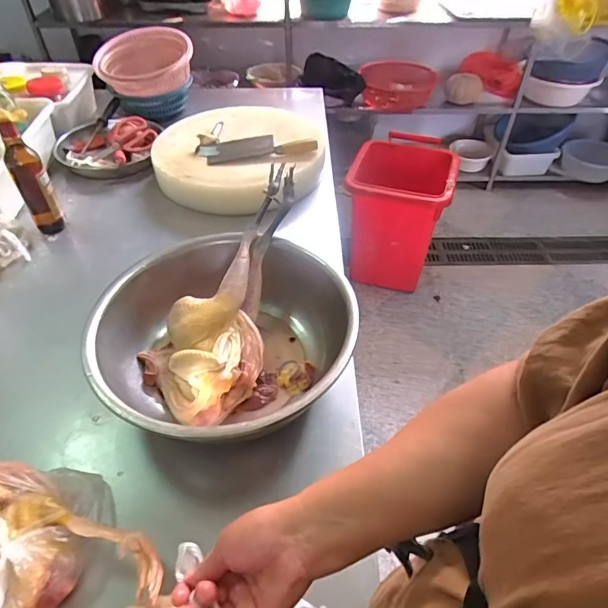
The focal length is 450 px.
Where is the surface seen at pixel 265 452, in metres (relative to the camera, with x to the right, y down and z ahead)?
(-0.059, 0.225, 0.686)

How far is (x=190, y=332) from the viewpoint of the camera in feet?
2.240

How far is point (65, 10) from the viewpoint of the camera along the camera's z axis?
211.7cm

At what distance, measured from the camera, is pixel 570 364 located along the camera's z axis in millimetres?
297

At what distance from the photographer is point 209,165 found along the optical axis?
1083mm

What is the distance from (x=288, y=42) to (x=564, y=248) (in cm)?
177.2

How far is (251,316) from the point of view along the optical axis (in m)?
0.730

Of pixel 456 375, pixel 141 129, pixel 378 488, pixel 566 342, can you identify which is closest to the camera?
pixel 566 342

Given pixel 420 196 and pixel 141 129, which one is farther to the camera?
pixel 420 196

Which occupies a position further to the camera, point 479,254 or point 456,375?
point 479,254

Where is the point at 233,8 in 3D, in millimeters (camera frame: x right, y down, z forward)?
(-327, -1373, 2101)

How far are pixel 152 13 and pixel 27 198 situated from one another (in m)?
1.761

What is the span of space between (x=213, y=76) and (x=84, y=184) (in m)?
1.514

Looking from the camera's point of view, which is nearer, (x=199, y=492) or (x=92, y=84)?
(x=199, y=492)

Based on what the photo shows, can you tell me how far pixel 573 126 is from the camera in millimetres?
2063

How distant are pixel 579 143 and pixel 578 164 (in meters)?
0.107

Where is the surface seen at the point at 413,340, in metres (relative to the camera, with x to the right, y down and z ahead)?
(0.429, 0.144, 1.773)

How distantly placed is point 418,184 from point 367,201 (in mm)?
187

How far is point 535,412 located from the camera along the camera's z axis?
0.301 metres

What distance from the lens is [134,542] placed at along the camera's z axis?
504 millimetres

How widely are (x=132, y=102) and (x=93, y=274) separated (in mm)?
698

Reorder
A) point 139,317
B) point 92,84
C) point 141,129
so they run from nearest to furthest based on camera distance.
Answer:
point 139,317 < point 141,129 < point 92,84

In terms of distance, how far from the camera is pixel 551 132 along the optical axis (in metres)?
2.100
